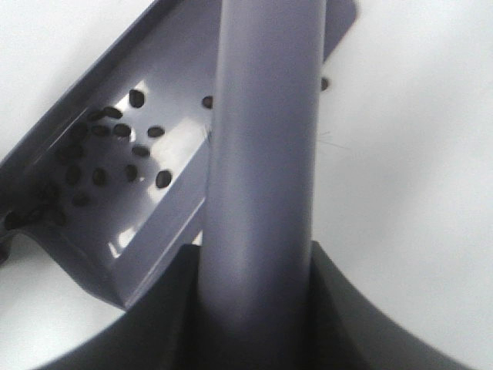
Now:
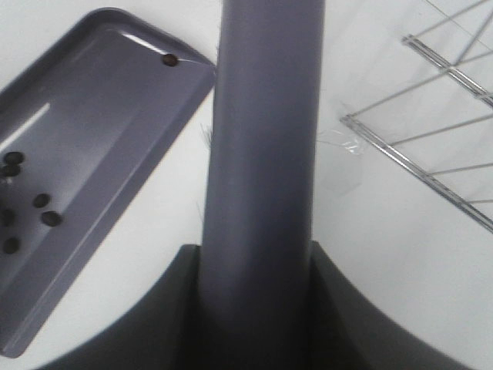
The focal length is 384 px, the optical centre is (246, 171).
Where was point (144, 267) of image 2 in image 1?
hidden
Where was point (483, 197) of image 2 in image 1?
out of view
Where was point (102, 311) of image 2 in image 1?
hidden
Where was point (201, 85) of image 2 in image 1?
[330, 35]
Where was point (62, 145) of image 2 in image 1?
[182, 103]
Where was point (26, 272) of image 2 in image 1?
[148, 231]
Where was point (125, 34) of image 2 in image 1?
out of view
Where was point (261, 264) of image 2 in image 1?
moved
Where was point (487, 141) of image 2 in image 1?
out of view
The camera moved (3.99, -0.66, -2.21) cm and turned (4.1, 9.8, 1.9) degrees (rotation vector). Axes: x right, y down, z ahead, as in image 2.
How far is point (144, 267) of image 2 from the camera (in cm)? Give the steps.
Same point in image 1: hidden, so can't triangulate
Estimated depth ≈ 26.1 cm
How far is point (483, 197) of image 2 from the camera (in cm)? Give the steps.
Same point in image 1: out of view, so can't triangulate
Estimated depth ≈ 31.5 cm
